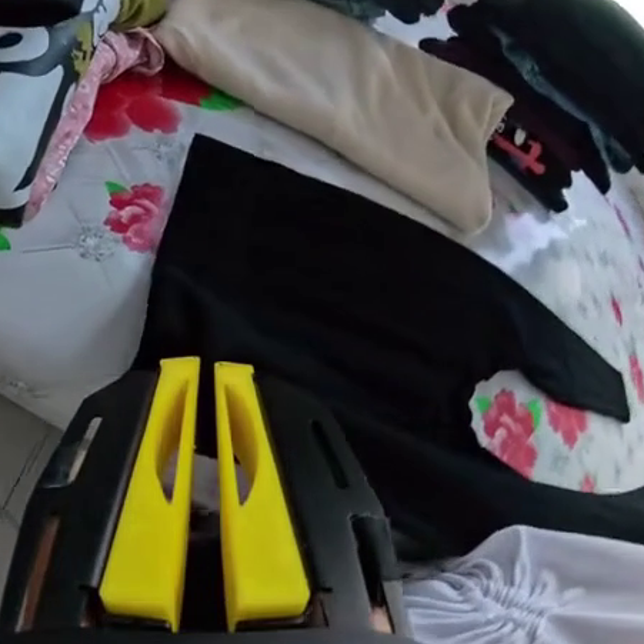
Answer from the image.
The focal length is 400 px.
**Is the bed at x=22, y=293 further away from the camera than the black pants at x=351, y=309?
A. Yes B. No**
B

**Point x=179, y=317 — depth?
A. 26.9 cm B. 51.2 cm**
A

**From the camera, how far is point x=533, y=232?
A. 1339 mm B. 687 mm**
B

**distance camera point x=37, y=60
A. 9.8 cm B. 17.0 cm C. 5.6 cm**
B

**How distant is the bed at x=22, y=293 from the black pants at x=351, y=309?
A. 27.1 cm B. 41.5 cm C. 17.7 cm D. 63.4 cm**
A

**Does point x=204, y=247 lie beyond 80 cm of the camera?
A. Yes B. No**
B

